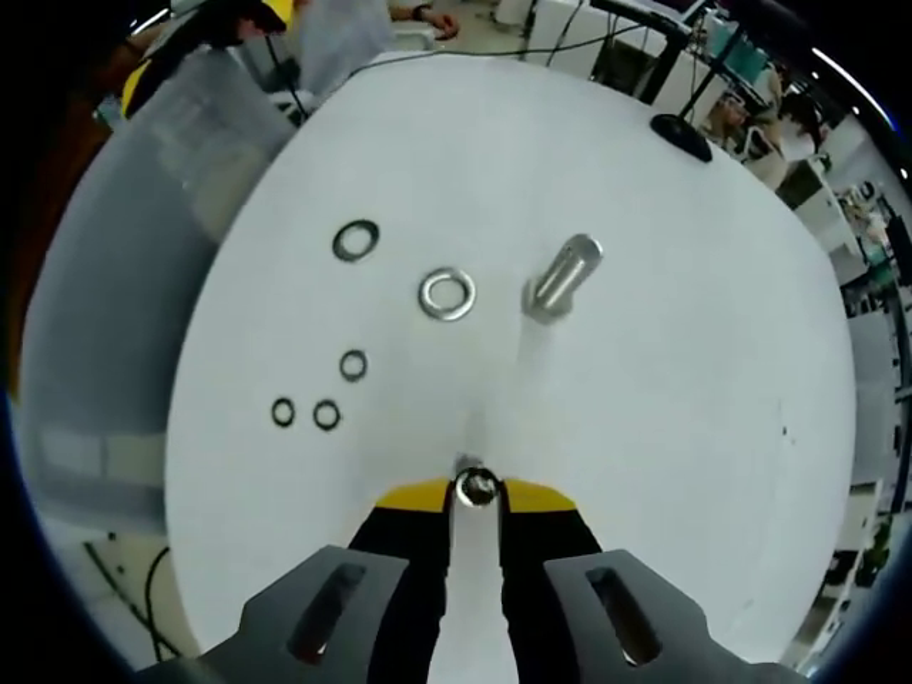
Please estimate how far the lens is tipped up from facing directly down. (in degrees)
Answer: About 16 degrees.
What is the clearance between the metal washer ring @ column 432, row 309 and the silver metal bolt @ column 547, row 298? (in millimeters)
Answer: About 31mm.
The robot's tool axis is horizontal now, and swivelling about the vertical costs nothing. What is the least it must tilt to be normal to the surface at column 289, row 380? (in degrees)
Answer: About 90 degrees.
